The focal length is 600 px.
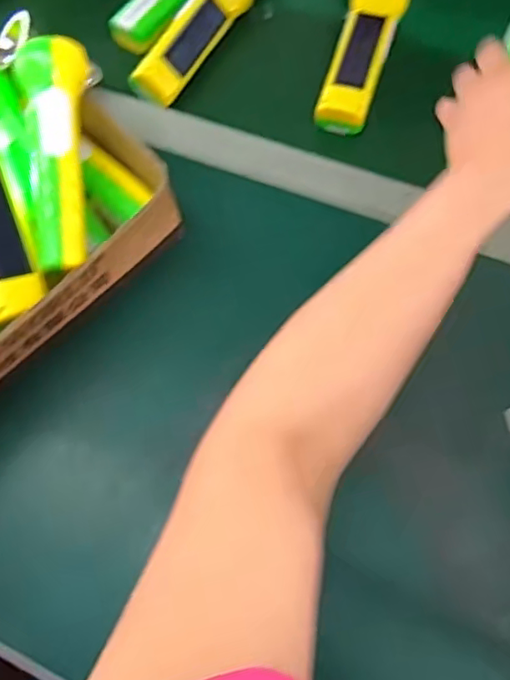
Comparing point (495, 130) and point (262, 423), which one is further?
point (495, 130)

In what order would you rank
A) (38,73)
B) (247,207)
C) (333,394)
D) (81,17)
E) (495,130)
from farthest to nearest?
(81,17)
(247,207)
(38,73)
(495,130)
(333,394)

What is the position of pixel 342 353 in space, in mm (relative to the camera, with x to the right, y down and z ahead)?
(44, 6, 309)

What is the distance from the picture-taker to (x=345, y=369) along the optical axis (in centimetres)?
30.9

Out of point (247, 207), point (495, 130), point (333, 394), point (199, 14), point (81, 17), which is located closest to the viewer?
point (333, 394)

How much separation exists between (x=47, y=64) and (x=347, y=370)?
30.3 centimetres

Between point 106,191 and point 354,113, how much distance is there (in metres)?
0.229

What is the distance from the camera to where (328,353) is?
305 mm

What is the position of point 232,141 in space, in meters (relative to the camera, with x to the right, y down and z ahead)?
(-0.021, -0.177, 0.519)

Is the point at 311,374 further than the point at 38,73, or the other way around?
the point at 38,73

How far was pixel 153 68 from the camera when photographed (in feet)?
1.706

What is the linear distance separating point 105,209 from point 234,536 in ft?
1.021

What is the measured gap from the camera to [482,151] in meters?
0.349

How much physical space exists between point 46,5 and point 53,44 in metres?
0.339

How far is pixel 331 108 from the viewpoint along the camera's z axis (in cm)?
51.6

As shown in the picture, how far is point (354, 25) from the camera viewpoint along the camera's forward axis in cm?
55.1

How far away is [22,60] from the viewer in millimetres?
406

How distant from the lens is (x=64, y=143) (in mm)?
401

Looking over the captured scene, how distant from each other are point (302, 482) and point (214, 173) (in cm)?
29.5

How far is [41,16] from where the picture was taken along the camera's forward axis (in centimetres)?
67.1

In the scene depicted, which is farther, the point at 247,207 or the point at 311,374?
the point at 247,207

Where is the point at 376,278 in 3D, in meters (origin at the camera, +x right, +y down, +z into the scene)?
(0.065, -0.034, 0.327)

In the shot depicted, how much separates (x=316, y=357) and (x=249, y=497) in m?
0.085
